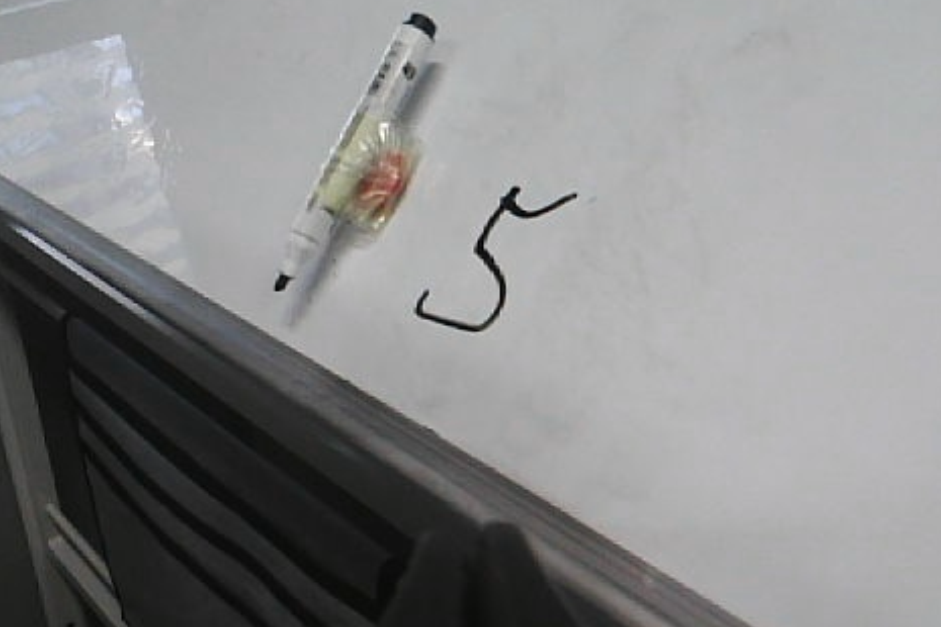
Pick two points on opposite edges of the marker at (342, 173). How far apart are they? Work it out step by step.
True size: about 13.1 cm
Edges: (280, 290), (428, 16)
Apparent size = sqrt((428 - 280)^2 + (290 - 16)^2) = 311 px
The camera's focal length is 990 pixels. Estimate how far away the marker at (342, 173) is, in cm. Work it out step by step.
Depth = focal length * true size / apparent size = 990 * 13.1 / 311 = 41.7 cm
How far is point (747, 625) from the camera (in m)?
0.271
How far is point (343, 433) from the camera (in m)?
0.384
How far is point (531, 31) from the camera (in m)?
0.409
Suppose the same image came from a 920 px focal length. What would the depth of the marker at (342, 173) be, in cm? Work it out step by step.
Depth = focal length * true size / apparent size = 920 * 13.1 / 311 = 38.8 cm
